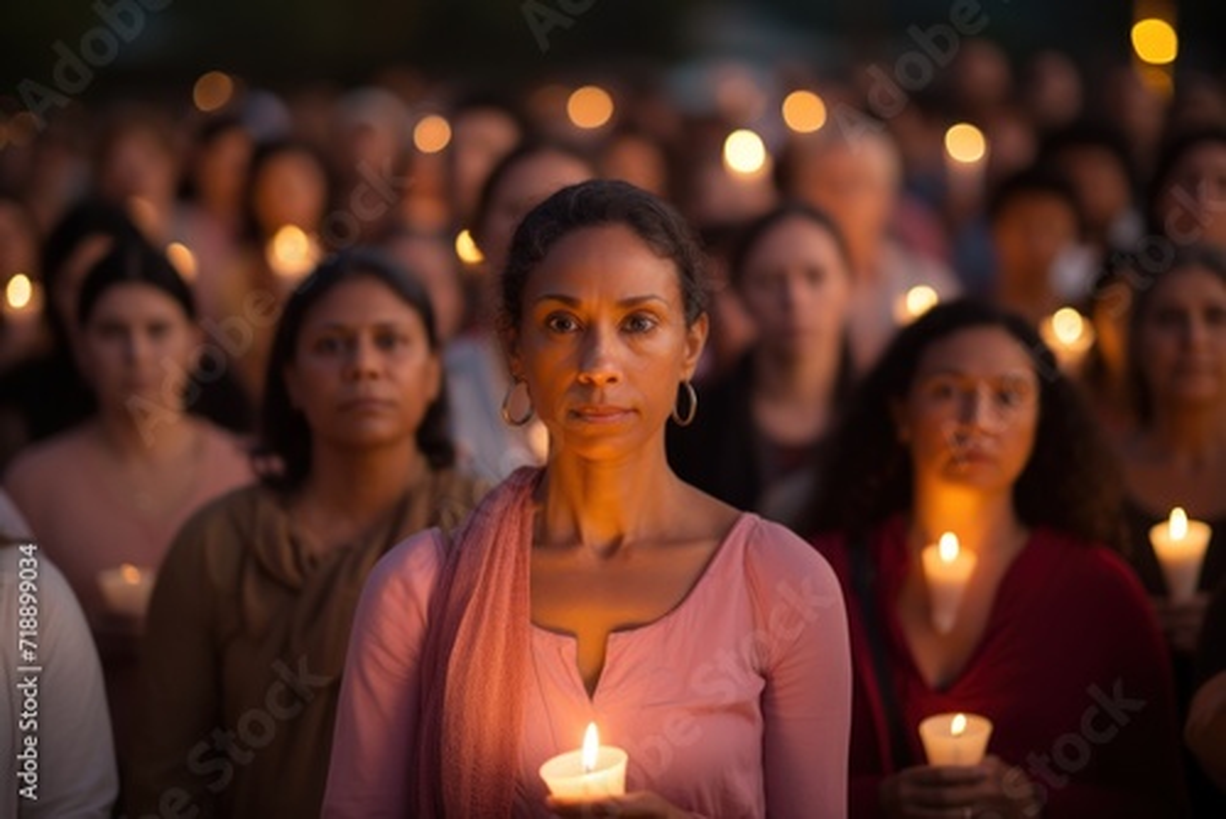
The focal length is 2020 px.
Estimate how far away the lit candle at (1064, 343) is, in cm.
609.4
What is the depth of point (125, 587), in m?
4.54
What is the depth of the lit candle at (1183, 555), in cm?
437.5
